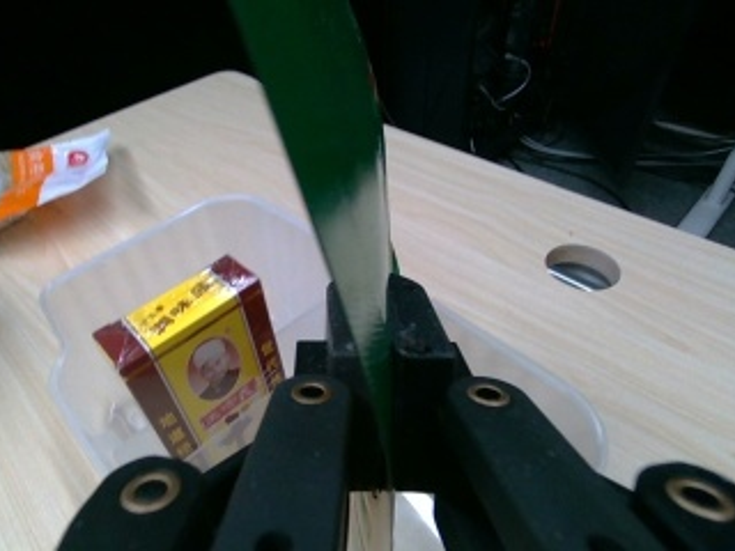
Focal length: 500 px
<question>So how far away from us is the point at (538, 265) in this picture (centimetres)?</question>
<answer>37.4 centimetres.</answer>
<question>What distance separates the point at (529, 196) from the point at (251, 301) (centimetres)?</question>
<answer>31.9 centimetres.</answer>
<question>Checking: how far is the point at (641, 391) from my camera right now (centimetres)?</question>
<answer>29.6 centimetres.</answer>
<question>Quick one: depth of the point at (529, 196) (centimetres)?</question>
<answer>43.8 centimetres.</answer>
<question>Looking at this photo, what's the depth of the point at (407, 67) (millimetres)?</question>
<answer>1450 millimetres.</answer>
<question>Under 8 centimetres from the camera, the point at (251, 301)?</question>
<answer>No.</answer>
